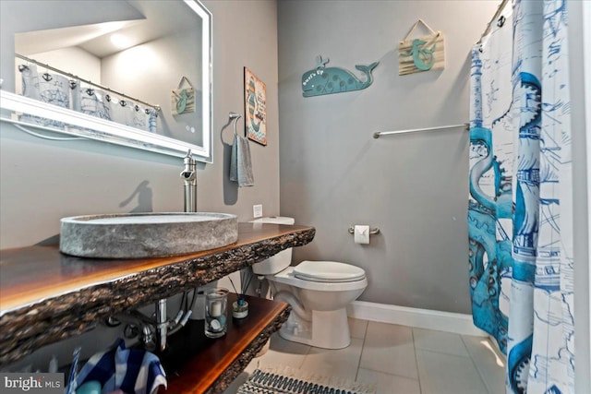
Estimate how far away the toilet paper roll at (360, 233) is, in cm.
193.1
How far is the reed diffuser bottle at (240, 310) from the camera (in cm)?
107.3
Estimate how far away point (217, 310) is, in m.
0.962
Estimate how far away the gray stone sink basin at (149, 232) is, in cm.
53.6
